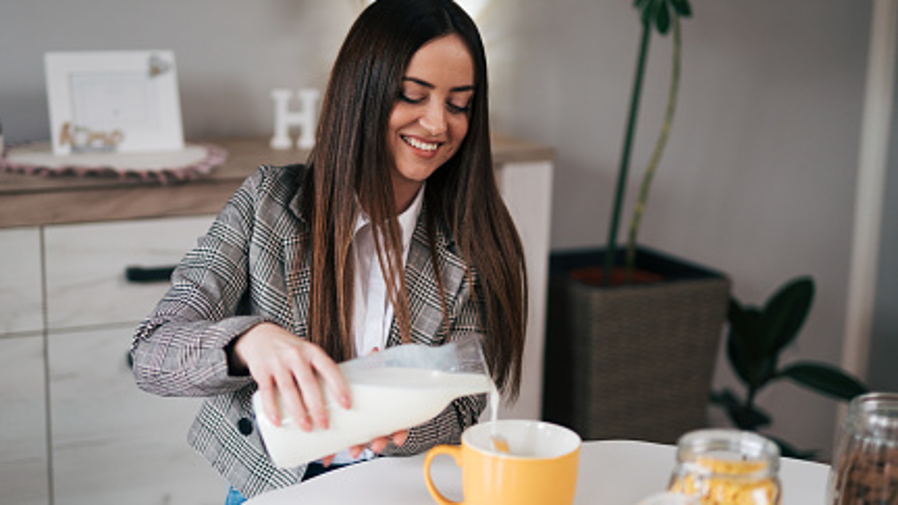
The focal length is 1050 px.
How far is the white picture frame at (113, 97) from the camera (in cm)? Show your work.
Edge pixels: (48, 104), (181, 104)
Actual size ≈ 27.9 cm
Size in pixels = 181 - 48 = 133 px
Distance = focal length · actual size / size in pixels = 1050 · 27.9 / 133 = 220.3 cm
